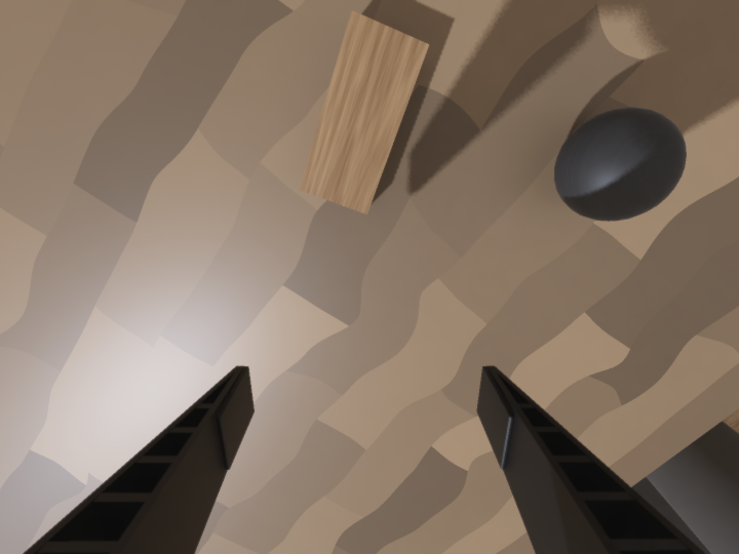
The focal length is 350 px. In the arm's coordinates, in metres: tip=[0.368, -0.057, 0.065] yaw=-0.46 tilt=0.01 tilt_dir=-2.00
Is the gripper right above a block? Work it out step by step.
Block: pixel (362, 112)
Where the gripper would land: (366, 293)
Gap right in the picture ≈ -0.001 m
Gap up in the picture ≈ 0.083 m
Picture right, in the arm's axes = (cos(yaw), sin(yaw)) = (cos(-0.46), sin(-0.46)) = (0.896, -0.444)
Picture up, in the arm's axes = (-sin(yaw), cos(yaw)) = (0.444, 0.896)
Move = gap right · picture right + gap up · picture up = -0.001 · (0.896, -0.444) + 0.083 · (0.444, 0.896) = (0.036, 0.075) m
Target = tip + move = (0.368, -0.057) + (0.036, 0.075) = (0.404, 0.018) m
Length of the move = √(0.036² + 0.075²) = 0.083 m
Lined up (within 0.02 m)? 0.083 ≥ 0.02, so no
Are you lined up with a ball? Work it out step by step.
Ball: pixel (620, 164)
Where the gripper would land: (366, 293)
Gap right in the picture ≈ 0.088 m
Gap up in the picture ≈ 0.065 m
Picture right, in the arm's axes = (cos(yaw), sin(yaw)) = (cos(-0.46), sin(-0.46)) = (0.896, -0.444)
Picture up, in the arm's axes = (-sin(yaw), cos(yaw)) = (0.444, 0.896)
Move = gap right · picture right + gap up · picture up = 0.088 · (0.896, -0.444) + 0.065 · (0.444, 0.896) = (0.108, 0.019) m
Target = tip + move = (0.368, -0.057) + (0.108, 0.019) = (0.476, -0.038) m
Length of the move = √(0.108² + 0.019²) = 0.110 m
Lined up (within 0.02 m)? 0.110 ≥ 0.02, so no
